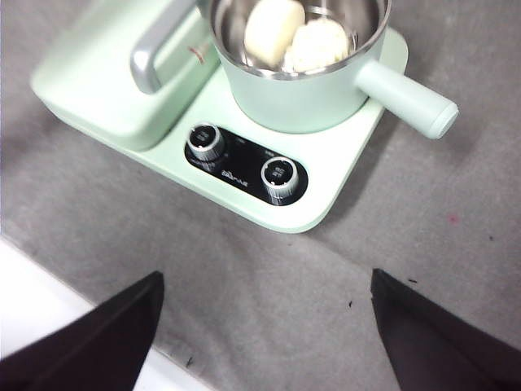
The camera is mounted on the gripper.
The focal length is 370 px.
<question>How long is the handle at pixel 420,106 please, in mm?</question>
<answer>Around 84 millimetres long.</answer>
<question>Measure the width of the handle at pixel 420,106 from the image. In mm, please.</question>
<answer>Somewhere near 30 millimetres.</answer>
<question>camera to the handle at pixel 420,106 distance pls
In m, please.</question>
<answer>Close to 0.283 metres.</answer>
